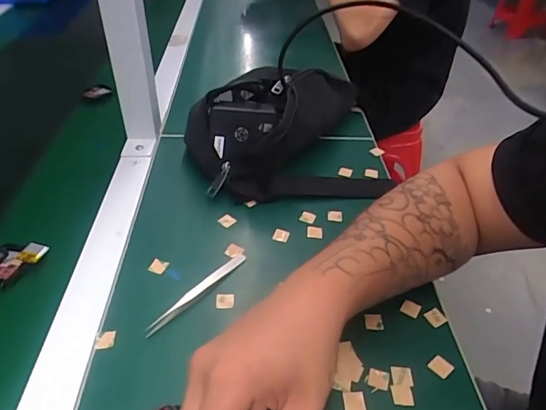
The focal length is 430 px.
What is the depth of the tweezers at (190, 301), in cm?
39.0
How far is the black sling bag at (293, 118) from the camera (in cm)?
55.8
